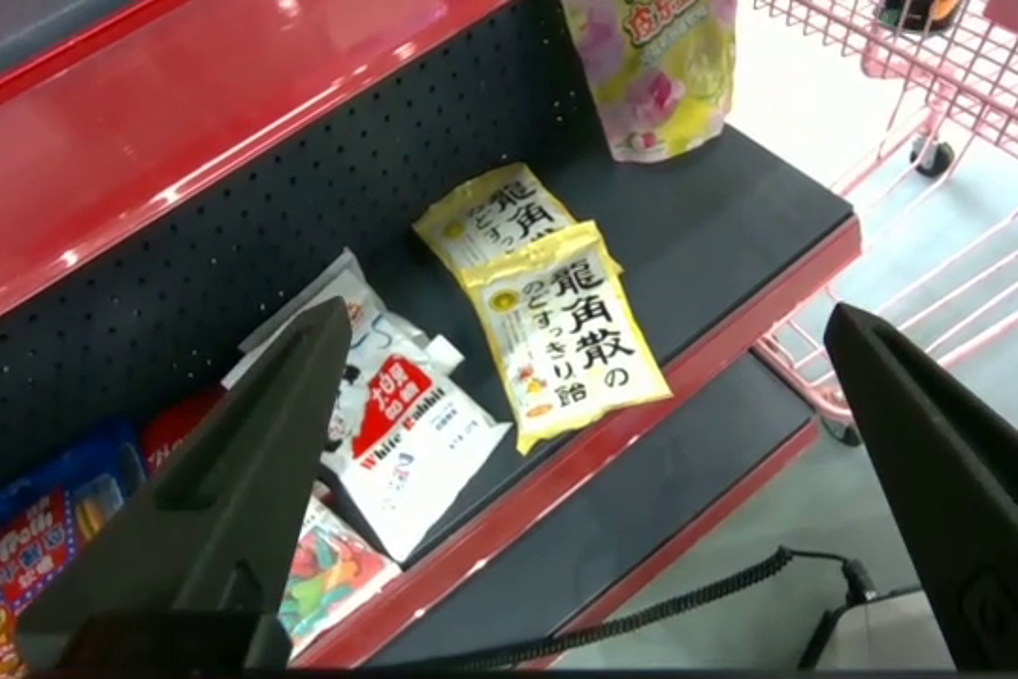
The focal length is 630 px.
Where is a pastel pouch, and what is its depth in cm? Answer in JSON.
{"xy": [651, 68], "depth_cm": 57.1}
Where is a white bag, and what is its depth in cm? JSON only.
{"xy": [387, 425], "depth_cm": 50.9}
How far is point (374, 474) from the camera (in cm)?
50.0
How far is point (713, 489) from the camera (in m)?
0.872
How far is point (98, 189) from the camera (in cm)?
15.5
